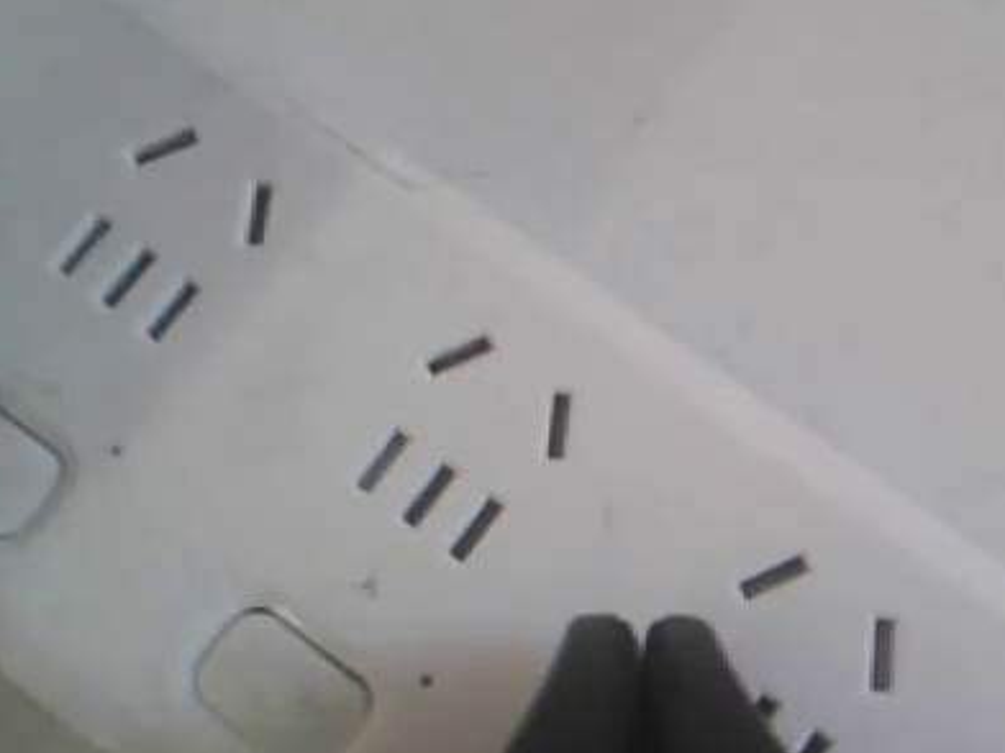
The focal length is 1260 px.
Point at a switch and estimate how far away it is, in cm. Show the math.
Position in the image: (280, 690)
Edges: (214, 636), (349, 747)
Apparent size = sqrt((349 - 214)^2 + (747 - 636)^2) = 175 px
True size ≈ 1.9 cm
Depth = focal length * true size / apparent size = 1260 * 1.9 / 175 = 13.7 cm
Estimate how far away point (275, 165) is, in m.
0.145
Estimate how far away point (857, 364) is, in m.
0.157
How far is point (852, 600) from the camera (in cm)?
13.5
